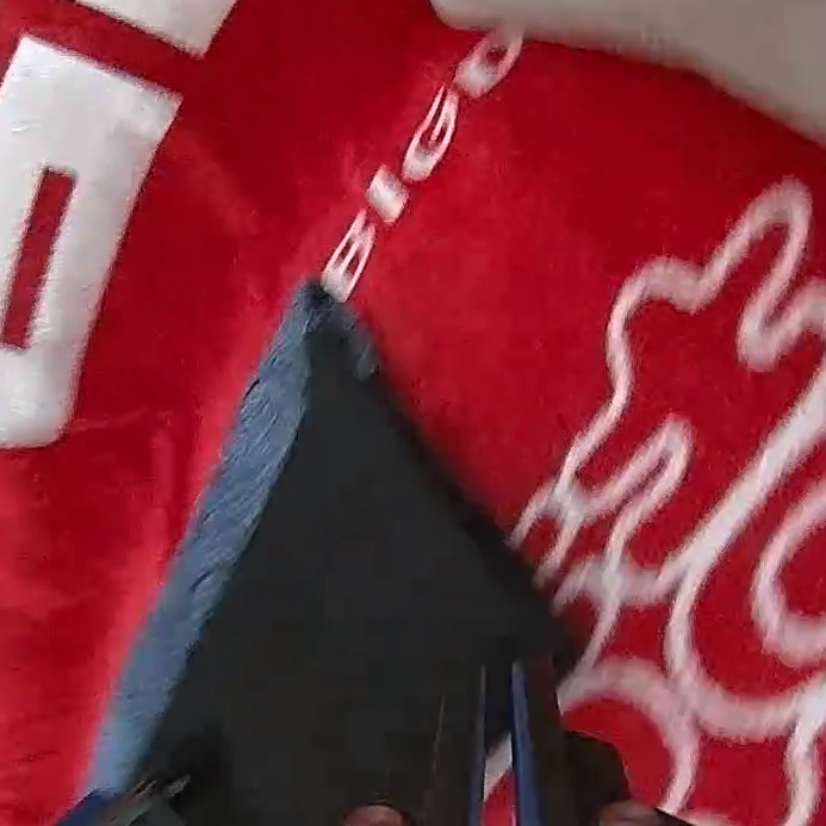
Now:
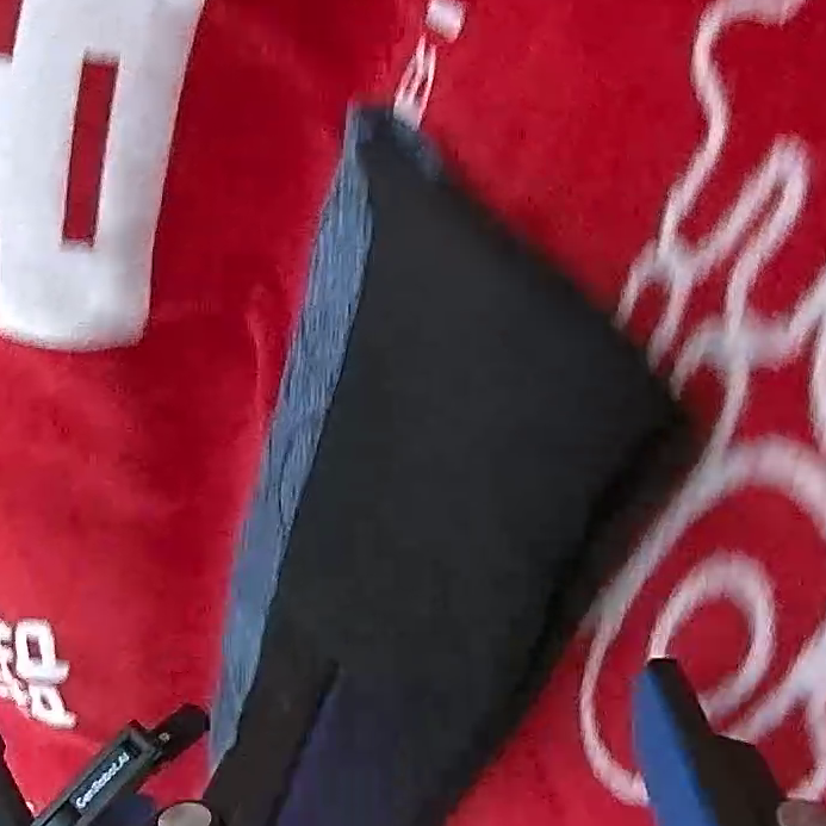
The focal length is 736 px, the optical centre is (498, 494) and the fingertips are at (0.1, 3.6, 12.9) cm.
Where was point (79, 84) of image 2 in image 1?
[36, 193]
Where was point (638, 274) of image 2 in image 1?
[535, 506]
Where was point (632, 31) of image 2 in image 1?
[560, 282]
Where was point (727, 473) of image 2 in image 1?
[593, 683]
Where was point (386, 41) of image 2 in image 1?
[326, 200]
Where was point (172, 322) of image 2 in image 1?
[85, 433]
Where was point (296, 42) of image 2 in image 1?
[243, 187]
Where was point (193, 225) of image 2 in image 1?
[119, 343]
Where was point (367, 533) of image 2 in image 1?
[264, 677]
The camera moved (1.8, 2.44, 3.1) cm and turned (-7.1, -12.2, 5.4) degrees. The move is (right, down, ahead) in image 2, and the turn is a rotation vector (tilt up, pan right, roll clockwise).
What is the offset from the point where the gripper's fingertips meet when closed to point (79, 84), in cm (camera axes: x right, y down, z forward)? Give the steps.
Same point in image 1: (36, 193)
Lens distortion: significant, but it mostly cancels in the depth
Without the rotation = (36, 193) rotated by (7.1, 12.2, -5.4) degrees = (186, 156)
Shift in x = 186 − 79 = 107 px
Pixels from centre = 186 − 498 = -312 px
Depth = (focal length × move right − pixels from centre × move ahead) / shift = (736 × 1.8 − (-312) × 3.1) / 107 = (1324.8 − (-967.2)) / 107 = 2292 / 107 = 21.4 cm
Right of the camera ≈ -15.9 cm
Down from the camera ≈ -15.6 cm
Offset = (right, down, depth) − fingertips = (-15.9, -15.6, 21.4) − (0.1, 3.6, 12.9) = (-16.0, -19.2, 8.5) cm
Is that point where the fingertips would close? no
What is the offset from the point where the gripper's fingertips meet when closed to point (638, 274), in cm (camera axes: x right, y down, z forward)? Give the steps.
Same point in image 1: (535, 506)
Lens distortion: too large to triangulate
Depth by eye ≈ 15.3 cm
Right of the camera ≈ 3.0 cm
Down from the camera ≈ -4.8 cm
Offset = (right, down, depth) − fingertips = (3.0, -4.8, 15.3) − (0.1, 3.6, 12.9) = (2.9, -8.4, 2.4) cm
Is that point where the fingertips would close? no
